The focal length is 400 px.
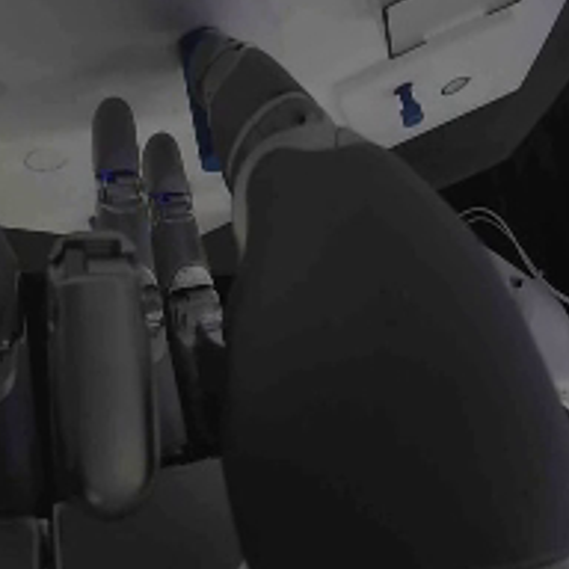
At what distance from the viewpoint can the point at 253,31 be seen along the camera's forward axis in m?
0.130

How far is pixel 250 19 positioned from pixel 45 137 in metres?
0.099

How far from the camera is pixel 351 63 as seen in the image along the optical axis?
19.5cm

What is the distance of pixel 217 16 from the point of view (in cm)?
11.6

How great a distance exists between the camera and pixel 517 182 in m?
1.253

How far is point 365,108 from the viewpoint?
0.243 m

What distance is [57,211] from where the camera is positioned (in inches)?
9.39

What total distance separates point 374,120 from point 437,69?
0.057m

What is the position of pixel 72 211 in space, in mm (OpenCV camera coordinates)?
(-145, -37, 246)

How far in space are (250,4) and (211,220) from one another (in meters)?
0.277

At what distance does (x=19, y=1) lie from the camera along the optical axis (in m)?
0.078

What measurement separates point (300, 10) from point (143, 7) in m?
0.071

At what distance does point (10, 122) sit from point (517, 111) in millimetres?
481

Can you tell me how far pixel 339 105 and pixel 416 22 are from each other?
89 millimetres

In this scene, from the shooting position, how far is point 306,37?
16.3 centimetres

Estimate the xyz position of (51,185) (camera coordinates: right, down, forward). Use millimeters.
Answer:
(-135, -44, 204)

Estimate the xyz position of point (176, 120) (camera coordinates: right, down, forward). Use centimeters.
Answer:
(-4.8, -5.9, 16.7)

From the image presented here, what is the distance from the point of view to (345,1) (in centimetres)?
14.8
